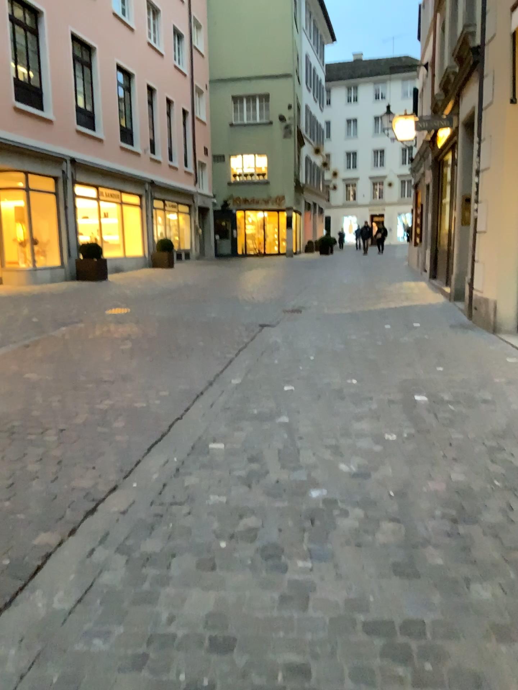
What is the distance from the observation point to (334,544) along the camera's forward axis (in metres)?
2.29

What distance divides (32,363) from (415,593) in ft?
12.2

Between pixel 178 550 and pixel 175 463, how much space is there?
2.84ft

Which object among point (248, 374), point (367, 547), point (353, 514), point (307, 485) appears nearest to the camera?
point (367, 547)

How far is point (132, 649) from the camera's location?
1.75 metres

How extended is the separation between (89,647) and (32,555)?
64 centimetres

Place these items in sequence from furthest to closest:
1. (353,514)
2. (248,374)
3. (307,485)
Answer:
(248,374) → (307,485) → (353,514)

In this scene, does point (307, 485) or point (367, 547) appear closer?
point (367, 547)

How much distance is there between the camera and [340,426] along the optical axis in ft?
11.9

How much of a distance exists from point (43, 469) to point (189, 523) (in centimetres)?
103

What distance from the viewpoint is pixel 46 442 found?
3.42 meters

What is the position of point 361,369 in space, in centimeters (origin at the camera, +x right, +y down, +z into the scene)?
(85, 26, 471)

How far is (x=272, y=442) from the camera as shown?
3.41m

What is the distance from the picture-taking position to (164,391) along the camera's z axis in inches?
171

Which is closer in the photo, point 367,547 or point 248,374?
point 367,547

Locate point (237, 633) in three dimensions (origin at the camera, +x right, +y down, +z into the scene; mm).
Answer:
(-64, 927, 1797)

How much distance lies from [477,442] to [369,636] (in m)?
1.81

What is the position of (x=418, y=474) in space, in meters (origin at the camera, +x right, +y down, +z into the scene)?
(0.81, 0.69, 2.91)

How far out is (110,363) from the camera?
4.84 metres

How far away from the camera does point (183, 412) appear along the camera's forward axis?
156 inches

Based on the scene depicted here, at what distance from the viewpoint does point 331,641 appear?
5.72 ft

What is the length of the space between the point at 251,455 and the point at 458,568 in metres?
1.38
